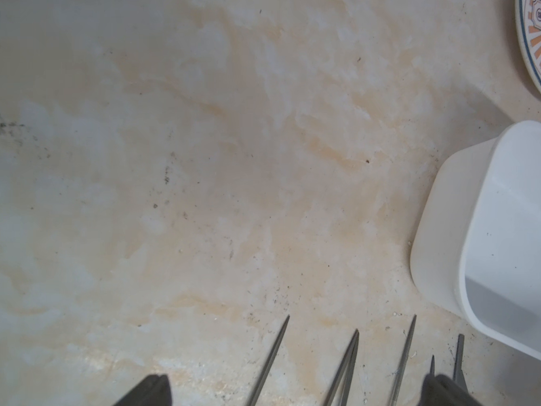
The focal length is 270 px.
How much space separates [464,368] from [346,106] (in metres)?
0.282

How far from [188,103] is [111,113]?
1.85 inches

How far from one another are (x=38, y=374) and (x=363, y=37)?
12.77 inches

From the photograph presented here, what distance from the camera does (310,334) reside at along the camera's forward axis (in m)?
0.217

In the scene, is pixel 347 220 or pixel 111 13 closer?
pixel 111 13

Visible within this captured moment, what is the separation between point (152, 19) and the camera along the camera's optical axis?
0.189 metres

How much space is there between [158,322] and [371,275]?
0.175m

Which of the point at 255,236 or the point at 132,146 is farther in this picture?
the point at 255,236

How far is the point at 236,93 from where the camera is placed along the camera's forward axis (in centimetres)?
20.4

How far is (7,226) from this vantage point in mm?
164

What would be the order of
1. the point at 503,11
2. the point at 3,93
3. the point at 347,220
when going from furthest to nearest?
the point at 503,11
the point at 347,220
the point at 3,93

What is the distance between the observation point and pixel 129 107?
0.603ft

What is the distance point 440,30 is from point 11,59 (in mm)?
331

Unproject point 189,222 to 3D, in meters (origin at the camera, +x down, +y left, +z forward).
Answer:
(0.014, 0.056, 0.193)

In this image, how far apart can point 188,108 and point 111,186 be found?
70mm

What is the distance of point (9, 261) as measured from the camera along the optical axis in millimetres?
164

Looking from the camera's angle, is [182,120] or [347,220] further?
[347,220]

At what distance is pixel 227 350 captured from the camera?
19.8 centimetres

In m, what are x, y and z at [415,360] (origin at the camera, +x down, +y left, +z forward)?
(0.144, -0.143, 0.248)

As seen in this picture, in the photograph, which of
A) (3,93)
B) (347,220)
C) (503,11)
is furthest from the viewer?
(503,11)

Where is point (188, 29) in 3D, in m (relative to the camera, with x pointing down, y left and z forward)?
(-0.109, 0.055, 0.195)

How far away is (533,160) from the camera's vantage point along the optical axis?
23.4cm

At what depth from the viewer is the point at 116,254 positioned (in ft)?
0.589
